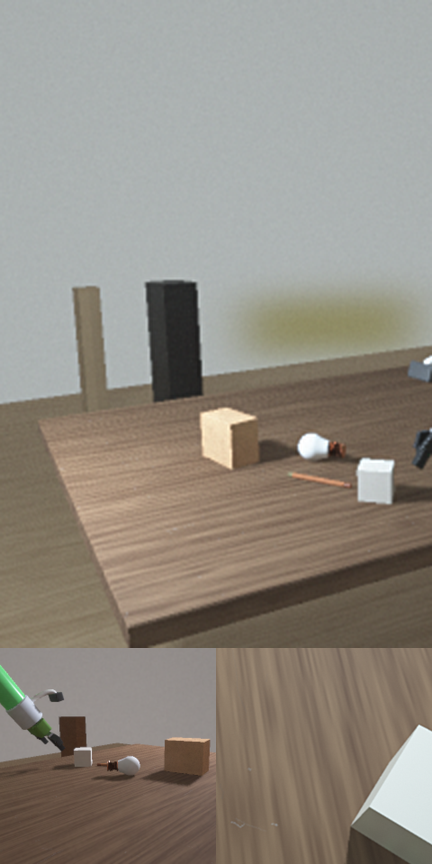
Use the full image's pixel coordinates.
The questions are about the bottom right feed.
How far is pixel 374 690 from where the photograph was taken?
21.9 centimetres

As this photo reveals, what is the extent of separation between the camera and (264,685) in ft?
0.701

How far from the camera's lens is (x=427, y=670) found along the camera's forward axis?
229 millimetres

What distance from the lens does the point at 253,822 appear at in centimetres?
17.7

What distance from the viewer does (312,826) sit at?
7.07 inches

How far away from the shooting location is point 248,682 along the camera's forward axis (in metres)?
0.214

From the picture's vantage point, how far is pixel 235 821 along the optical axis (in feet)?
0.577

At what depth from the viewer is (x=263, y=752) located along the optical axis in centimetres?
19.5

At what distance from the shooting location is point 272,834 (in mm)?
175
